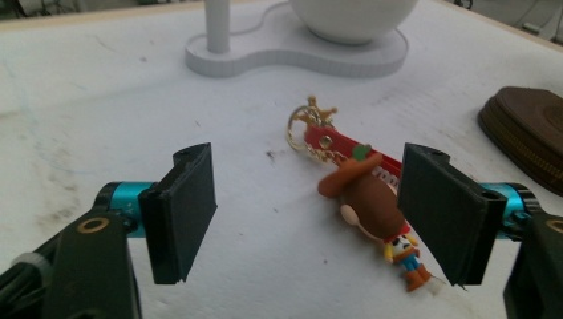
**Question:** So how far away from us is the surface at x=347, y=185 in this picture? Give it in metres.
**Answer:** 0.160 m

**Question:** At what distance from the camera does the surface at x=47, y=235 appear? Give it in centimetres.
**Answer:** 13.6 cm

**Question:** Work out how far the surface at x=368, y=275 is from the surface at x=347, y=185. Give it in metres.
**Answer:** 0.047 m

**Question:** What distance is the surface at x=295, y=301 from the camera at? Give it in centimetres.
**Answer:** 13.1 cm

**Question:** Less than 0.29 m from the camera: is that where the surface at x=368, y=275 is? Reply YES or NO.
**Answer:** YES

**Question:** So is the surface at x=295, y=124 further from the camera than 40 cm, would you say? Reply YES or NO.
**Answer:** NO

